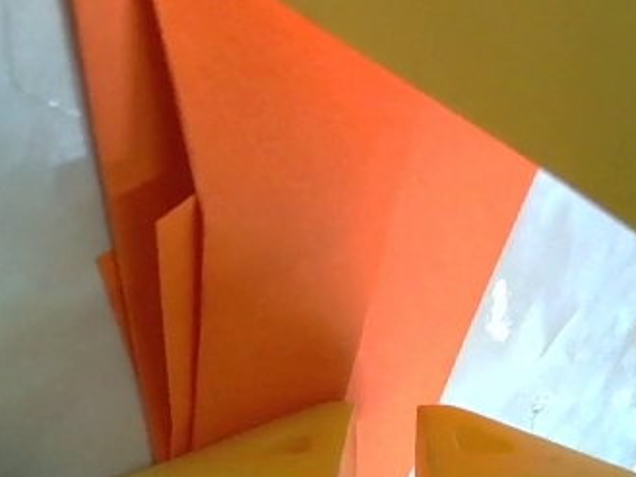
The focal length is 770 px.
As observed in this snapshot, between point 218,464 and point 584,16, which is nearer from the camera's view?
point 584,16

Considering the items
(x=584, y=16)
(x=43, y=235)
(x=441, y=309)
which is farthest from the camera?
(x=441, y=309)

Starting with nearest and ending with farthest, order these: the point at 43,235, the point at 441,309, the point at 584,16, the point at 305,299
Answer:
the point at 584,16 < the point at 43,235 < the point at 305,299 < the point at 441,309

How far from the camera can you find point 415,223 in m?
0.096

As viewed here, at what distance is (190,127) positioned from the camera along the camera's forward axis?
0.065 metres

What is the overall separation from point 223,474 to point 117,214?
0.092 ft

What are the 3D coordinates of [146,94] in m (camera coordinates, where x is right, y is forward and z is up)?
(-0.014, 0.062, 0.012)

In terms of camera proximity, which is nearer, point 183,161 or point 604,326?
point 183,161

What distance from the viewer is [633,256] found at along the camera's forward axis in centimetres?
16.7

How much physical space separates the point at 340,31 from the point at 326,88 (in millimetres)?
26

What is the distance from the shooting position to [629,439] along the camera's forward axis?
214 mm

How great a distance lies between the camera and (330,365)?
3.59 inches

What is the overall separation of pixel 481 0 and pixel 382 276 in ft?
0.190

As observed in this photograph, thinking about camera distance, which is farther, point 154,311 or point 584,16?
point 154,311

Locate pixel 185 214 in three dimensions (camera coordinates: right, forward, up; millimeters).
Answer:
(-12, 68, 2)

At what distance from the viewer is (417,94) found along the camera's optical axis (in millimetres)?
85

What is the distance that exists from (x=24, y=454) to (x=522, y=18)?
0.055m

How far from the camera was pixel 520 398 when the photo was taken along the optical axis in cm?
14.4

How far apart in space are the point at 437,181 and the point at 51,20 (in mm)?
53

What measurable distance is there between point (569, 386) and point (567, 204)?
0.049 m

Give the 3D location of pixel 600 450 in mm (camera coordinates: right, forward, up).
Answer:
(72, 195, -54)

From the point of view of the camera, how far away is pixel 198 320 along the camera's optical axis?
7.5cm

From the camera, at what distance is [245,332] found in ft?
0.259
